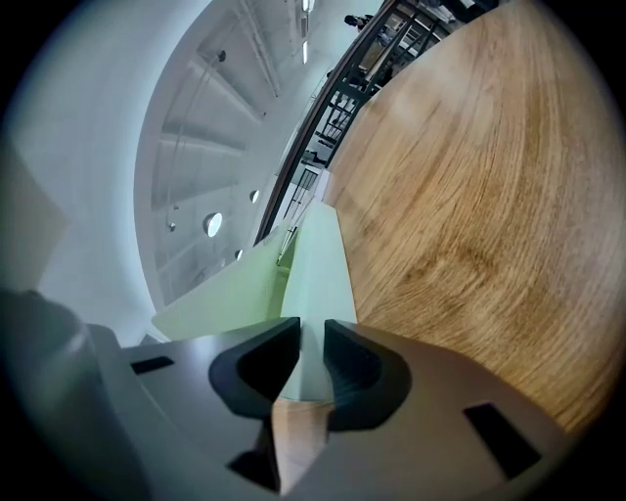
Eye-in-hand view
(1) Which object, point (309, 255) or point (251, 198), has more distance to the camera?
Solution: point (251, 198)
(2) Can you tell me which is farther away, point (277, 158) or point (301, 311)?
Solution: point (277, 158)
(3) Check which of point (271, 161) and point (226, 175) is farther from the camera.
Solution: point (271, 161)
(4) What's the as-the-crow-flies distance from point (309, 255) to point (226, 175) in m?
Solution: 6.14
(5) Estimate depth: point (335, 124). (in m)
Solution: 4.07
